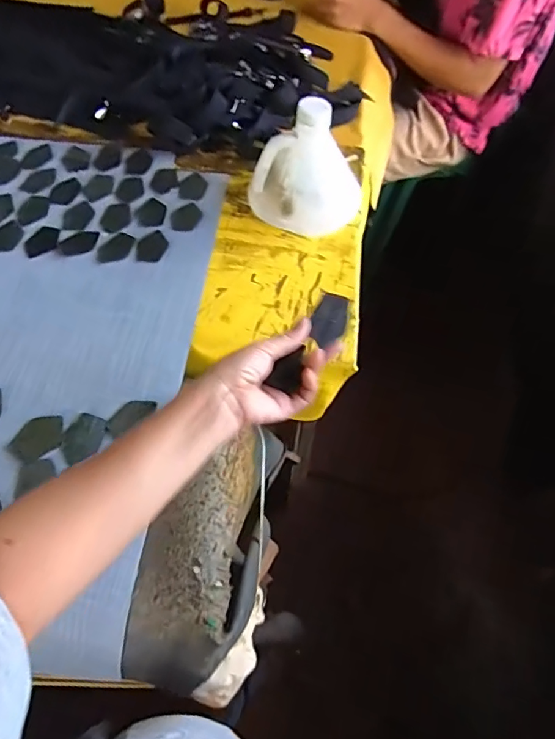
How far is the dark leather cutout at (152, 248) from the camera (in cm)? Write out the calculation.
Edge pixels: (136, 246), (168, 246)
True size ≈ 4.2 cm
Size in pixels = 168 − 136 = 32 px
Focal length ≈ 490 px
Depth = focal length × true size / size in pixels = 490 × 4.2 / 32 = 64.3 cm
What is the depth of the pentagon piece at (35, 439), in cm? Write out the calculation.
Edge pixels: (8, 451), (62, 419)
True size ≈ 6.4 cm
Size in pixels = √((62 − 8)² + (451 − 419)²) = 63 px
Depth = focal length × true size / size in pixels = 490 × 6.4 / 63 = 49.8 cm
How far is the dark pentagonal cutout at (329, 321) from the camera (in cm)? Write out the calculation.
Edge pixels: (334, 294), (322, 350)
True size ≈ 5.4 cm
Size in pixels = √((334 − 322)² + (350 − 294)²) = 57 px
Depth = focal length × true size / size in pixels = 490 × 5.4 / 57 = 46.4 cm
